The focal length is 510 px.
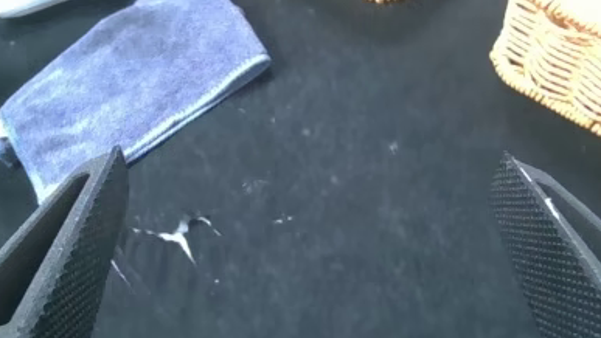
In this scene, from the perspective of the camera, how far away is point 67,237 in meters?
0.09

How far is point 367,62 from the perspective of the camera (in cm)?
31.5

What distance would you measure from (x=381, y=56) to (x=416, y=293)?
0.15 meters

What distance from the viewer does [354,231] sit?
267 mm

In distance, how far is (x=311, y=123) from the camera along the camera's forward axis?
30.4 cm

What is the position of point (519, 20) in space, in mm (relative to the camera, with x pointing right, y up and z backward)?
(108, 73, -259)

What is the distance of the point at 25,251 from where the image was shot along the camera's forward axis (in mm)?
89

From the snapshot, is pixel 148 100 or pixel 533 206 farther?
pixel 148 100

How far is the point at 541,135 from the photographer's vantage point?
10.57 inches

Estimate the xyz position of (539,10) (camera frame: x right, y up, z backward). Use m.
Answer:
(0.108, 0.072, -0.239)

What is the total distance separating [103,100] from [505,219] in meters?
0.27

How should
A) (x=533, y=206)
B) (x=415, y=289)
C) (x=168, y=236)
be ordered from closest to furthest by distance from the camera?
(x=533, y=206)
(x=415, y=289)
(x=168, y=236)

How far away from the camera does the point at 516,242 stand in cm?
11.7

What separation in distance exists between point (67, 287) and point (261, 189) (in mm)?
205

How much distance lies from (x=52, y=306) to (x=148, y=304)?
0.670 feet

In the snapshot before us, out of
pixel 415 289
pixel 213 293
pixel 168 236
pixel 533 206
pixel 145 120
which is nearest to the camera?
pixel 533 206

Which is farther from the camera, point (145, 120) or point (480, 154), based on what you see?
point (145, 120)

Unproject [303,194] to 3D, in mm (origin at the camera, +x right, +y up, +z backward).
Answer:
(1, -15, -284)

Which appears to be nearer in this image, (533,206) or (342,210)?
(533,206)

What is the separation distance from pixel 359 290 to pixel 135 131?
0.569 feet

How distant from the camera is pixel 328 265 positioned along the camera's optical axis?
10.30 inches

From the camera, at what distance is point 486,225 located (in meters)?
0.25
